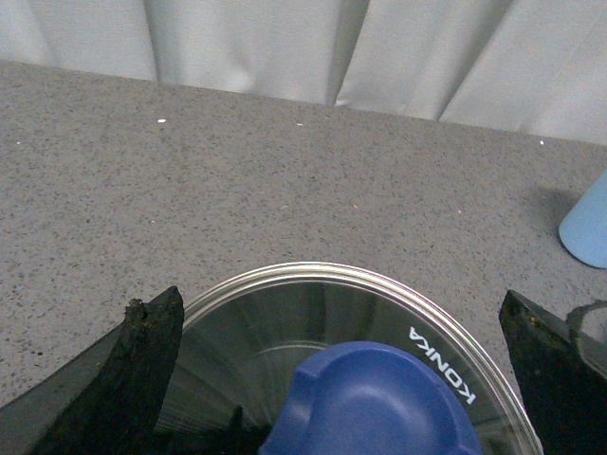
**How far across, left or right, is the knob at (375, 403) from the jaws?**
Right by 1.0 cm

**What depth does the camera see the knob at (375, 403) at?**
10.5 cm

